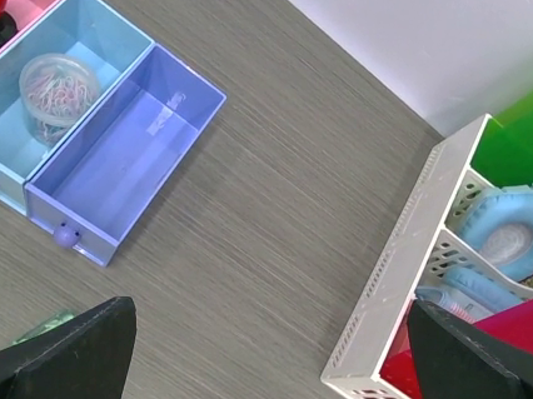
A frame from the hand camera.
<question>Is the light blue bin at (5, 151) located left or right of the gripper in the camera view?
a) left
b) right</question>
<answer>a</answer>
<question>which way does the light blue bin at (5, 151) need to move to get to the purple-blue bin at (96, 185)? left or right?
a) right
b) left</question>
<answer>a</answer>
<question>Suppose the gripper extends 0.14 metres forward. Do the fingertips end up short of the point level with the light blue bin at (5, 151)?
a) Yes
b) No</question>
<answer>a</answer>
